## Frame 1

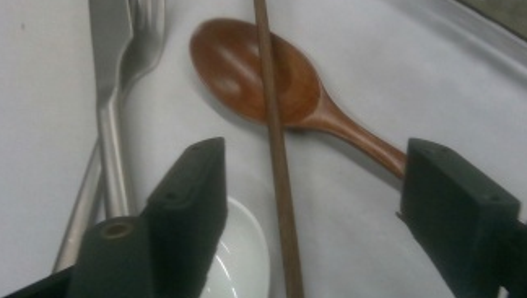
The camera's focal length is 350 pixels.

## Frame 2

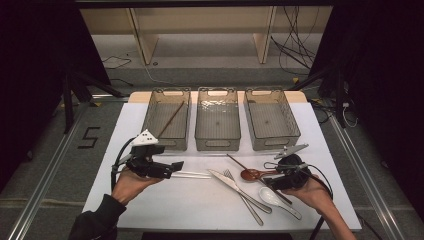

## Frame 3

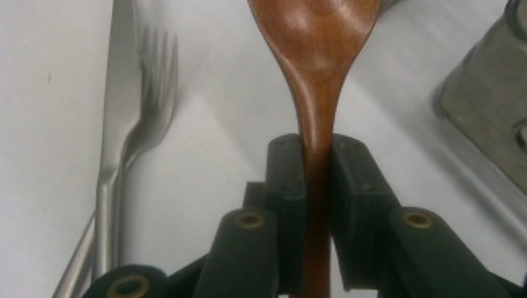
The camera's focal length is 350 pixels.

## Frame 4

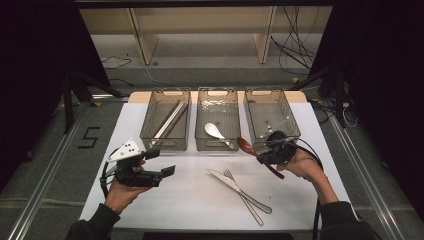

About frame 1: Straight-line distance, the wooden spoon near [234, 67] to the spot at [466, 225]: 113 millimetres.
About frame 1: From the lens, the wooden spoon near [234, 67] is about 154 millimetres away.
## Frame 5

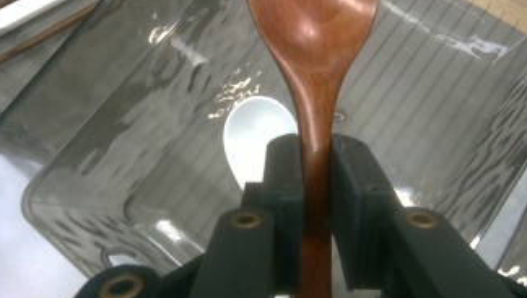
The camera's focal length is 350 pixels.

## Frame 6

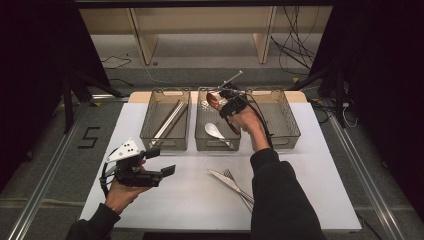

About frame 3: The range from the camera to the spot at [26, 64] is 211 millimetres.
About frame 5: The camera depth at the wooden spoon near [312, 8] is 81 millimetres.
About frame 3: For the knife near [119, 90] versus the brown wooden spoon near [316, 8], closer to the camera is the brown wooden spoon.
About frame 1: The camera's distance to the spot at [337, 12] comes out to 177 millimetres.
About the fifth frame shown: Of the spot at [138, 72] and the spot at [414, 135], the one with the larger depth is the spot at [414, 135].
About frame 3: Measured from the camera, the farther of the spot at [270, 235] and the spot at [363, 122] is the spot at [363, 122].
